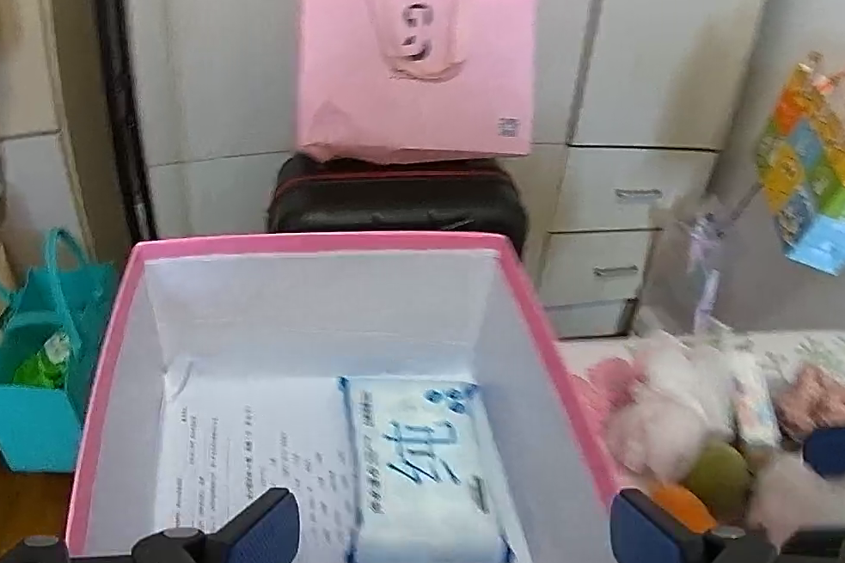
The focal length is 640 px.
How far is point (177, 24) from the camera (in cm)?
76.6
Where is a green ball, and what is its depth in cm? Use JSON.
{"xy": [715, 469], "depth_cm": 34.7}
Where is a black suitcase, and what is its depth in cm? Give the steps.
Pixel: (398, 205)
Edge pixels: (275, 185), (525, 209)
Size in pixels = √((525 - 275)² + (209 - 185)²) = 251 px
Physical size ≈ 35.5 cm
Depth = focal length × physical size / size in pixels = 640 × 35.5 / 251 = 90.5 cm
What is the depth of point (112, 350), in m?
0.27
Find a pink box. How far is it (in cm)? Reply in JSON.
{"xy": [312, 241], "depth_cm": 33.7}
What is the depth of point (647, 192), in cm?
119.9
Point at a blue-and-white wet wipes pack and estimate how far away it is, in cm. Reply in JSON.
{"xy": [425, 480], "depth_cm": 33.7}
